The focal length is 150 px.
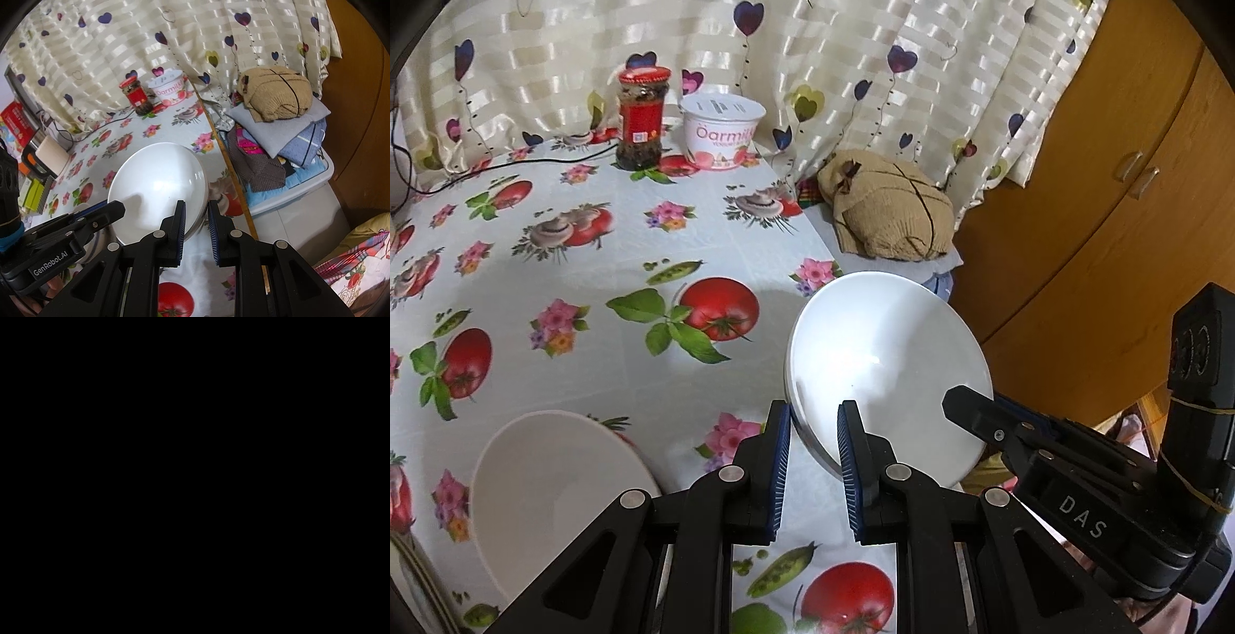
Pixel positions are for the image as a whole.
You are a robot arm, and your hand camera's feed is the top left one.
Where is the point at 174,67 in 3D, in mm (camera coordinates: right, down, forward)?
(-74, -377, 484)

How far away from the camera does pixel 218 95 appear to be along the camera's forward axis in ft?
1.825

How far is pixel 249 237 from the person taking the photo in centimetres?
7.3

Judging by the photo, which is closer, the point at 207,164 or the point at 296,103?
the point at 207,164

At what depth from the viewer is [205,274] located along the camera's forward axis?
158mm

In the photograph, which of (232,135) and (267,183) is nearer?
(267,183)

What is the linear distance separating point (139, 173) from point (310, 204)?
0.965 metres

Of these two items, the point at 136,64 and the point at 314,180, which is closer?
the point at 136,64

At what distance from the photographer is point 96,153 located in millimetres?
439

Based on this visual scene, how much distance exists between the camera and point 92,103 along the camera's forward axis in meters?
0.481

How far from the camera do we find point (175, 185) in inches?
6.70

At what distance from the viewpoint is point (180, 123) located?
0.365m

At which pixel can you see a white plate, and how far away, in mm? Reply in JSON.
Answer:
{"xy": [158, 187], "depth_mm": 175}

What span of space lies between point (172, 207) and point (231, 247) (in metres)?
0.106

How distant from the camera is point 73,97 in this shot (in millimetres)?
414

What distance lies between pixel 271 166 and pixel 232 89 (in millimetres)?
357

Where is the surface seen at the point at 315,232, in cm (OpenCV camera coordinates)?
(69.9, 38.2, 59.5)

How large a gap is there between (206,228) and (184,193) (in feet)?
0.240
